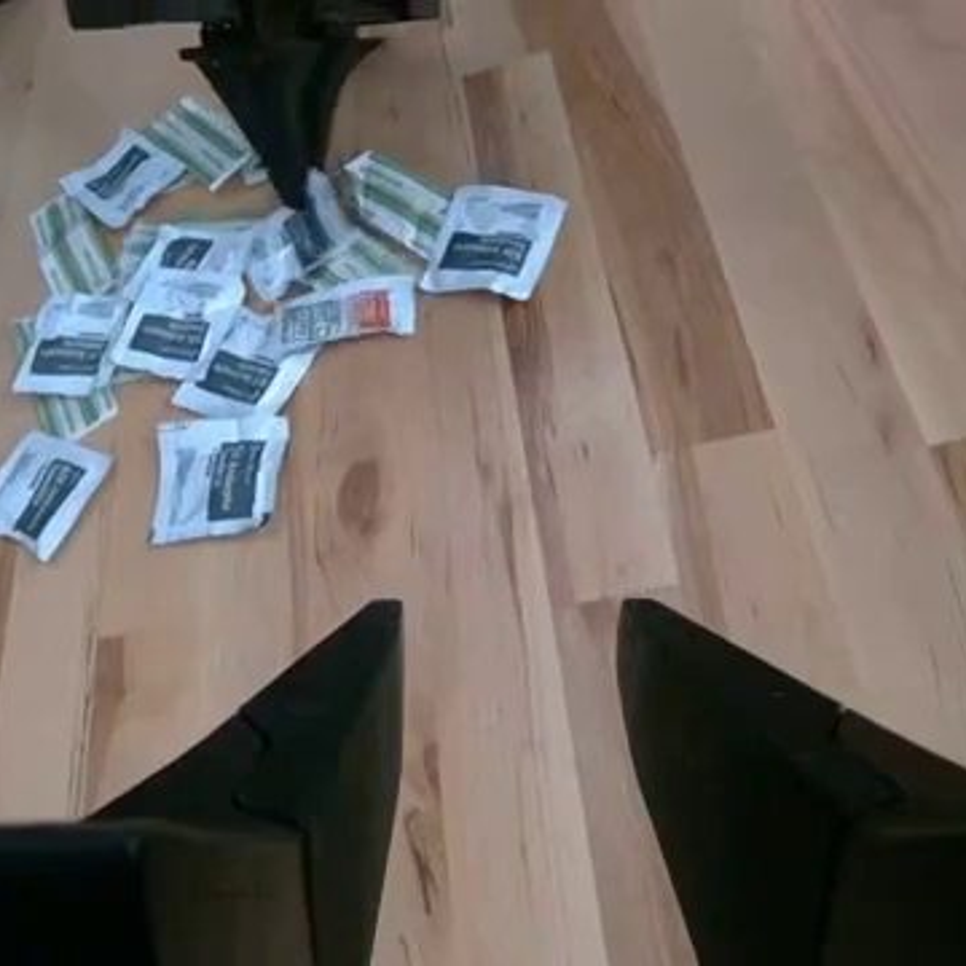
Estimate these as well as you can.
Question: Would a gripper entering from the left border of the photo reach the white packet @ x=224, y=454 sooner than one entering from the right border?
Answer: yes

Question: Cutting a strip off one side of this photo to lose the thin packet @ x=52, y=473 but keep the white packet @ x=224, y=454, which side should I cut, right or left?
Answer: left

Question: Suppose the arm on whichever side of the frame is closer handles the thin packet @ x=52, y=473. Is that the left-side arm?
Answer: yes

